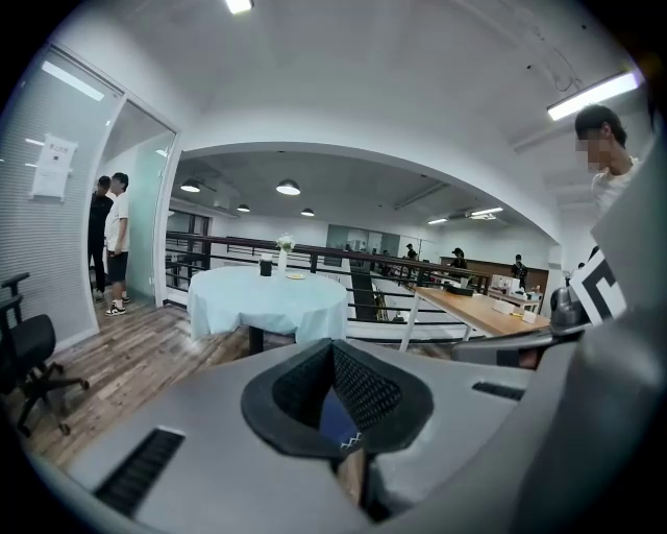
Of pixel column 246, row 297 and pixel column 260, row 313, which lies nearer to the camera?
pixel column 260, row 313
dist pixel column 196, row 356 to pixel column 412, row 311 (inches)? Number only.
80.4
From this vantage point, how far off is pixel column 412, row 311 (inches)? Number only.
57.1
